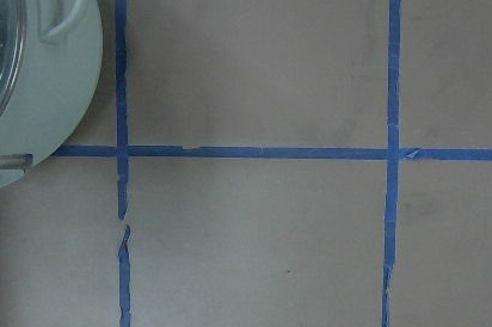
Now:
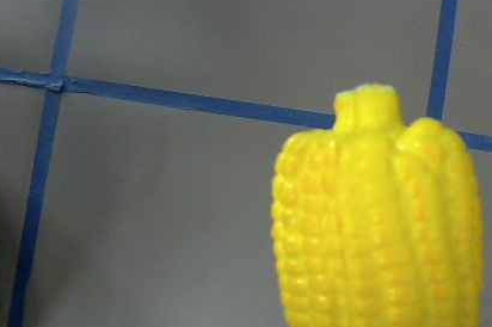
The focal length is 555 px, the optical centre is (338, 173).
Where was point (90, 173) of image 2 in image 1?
out of view
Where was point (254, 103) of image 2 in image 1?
out of view
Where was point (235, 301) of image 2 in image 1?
[274, 20]
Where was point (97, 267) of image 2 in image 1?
[172, 10]
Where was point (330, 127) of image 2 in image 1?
out of view
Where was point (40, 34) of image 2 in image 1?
out of view
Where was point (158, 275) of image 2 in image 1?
[216, 9]
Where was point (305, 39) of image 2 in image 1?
out of view
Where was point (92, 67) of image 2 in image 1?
out of view
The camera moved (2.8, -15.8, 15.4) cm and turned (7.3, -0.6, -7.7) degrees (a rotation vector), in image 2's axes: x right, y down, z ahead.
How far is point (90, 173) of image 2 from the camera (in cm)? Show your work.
Same point in image 1: out of view, so can't triangulate
Depth ≈ 35.3 cm
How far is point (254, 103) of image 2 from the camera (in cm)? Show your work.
Same point in image 1: out of view, so can't triangulate
Depth ≈ 35.2 cm
